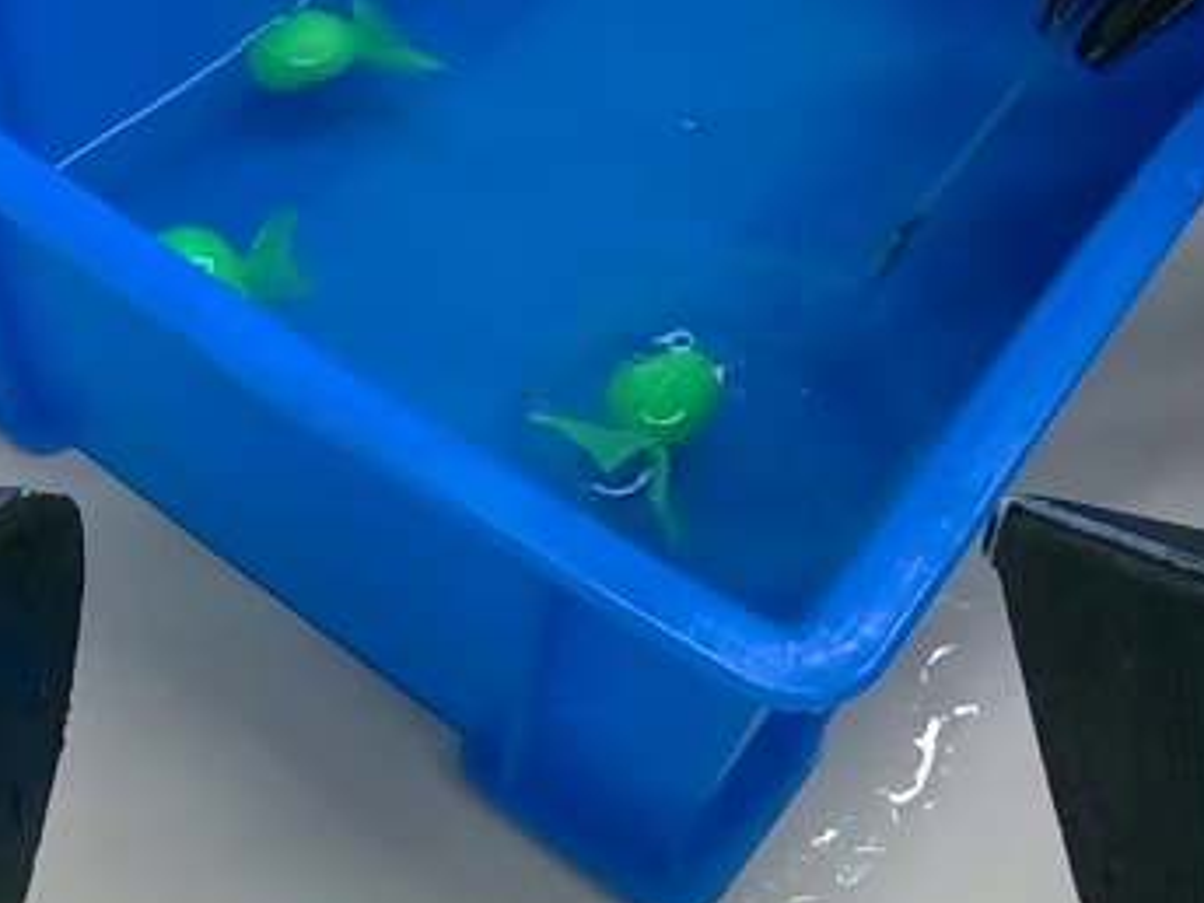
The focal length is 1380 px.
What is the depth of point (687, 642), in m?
0.154
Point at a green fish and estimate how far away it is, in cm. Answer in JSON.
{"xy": [663, 393], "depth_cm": 24.6}
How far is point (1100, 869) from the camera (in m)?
0.085
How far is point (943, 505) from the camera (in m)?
0.167
